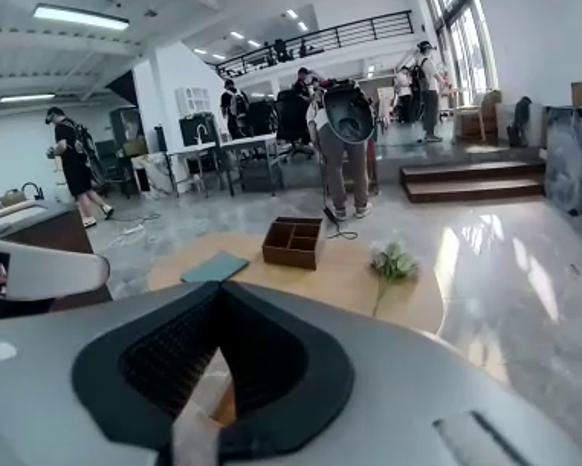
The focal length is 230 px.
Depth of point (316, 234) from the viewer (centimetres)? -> 86.4
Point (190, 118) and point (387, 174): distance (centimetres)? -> 311.1
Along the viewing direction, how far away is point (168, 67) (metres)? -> 3.097
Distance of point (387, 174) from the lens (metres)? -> 2.810
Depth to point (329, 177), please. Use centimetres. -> 198.5
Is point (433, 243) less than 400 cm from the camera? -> Yes.
